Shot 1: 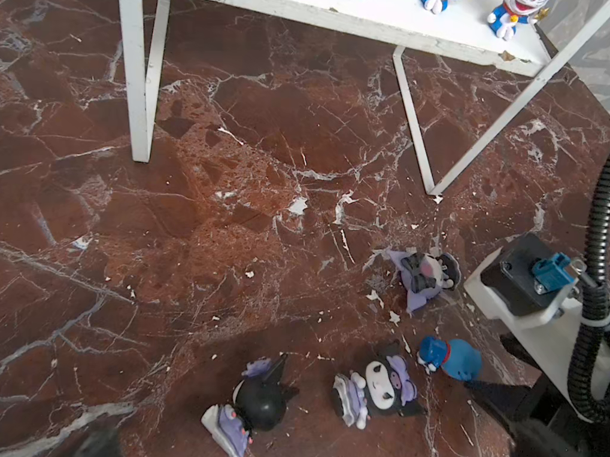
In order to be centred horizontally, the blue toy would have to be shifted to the left.
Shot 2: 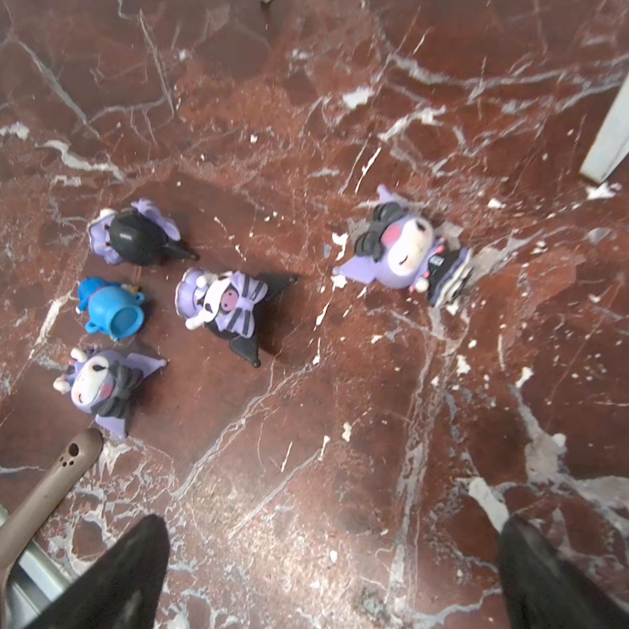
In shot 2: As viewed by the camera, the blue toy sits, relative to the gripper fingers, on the left.
